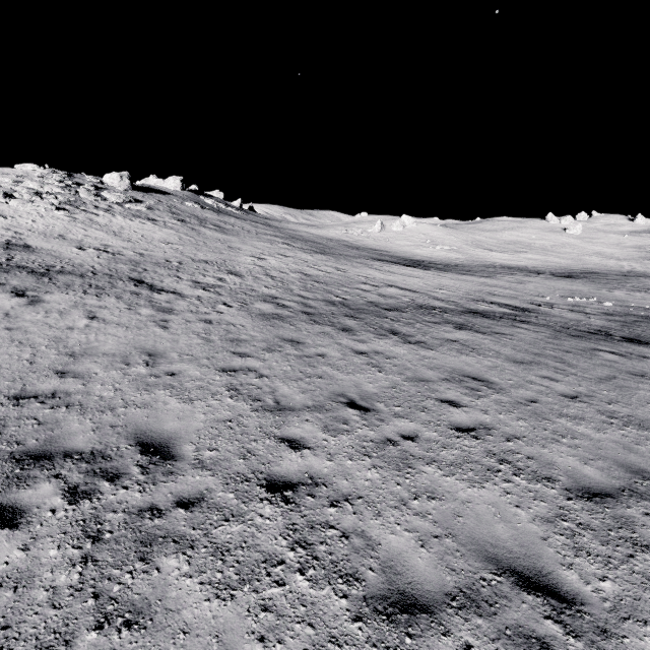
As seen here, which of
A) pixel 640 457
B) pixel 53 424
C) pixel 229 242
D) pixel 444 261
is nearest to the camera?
pixel 53 424

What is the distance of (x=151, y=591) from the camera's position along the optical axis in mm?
3570

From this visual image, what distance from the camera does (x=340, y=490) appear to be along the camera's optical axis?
5.12m

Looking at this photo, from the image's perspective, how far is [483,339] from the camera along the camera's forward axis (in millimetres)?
12688

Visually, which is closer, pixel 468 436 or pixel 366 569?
pixel 366 569

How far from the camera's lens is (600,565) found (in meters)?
4.31

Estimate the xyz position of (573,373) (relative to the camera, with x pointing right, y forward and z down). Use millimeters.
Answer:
(7891, 10328, 1533)

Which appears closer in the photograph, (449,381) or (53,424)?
(53,424)

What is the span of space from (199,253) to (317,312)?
14.1 metres

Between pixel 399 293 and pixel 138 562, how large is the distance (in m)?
17.5

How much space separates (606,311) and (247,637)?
25112 mm

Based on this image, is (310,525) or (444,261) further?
(444,261)

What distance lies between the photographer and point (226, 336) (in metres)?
10.7

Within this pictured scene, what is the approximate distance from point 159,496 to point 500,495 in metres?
5.30

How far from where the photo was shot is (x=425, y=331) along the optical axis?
12992 mm

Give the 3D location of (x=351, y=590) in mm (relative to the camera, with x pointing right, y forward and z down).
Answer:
(311, 3754, 3068)

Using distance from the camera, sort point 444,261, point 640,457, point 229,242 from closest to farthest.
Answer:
1. point 640,457
2. point 229,242
3. point 444,261

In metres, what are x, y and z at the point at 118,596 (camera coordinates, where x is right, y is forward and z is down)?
(-2.22, 3.50, 2.92)

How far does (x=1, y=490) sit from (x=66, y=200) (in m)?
35.3

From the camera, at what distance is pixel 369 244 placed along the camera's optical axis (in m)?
55.8

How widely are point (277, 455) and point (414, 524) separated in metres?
2.44

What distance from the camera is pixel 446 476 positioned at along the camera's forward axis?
5.59m

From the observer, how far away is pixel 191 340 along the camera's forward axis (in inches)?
400
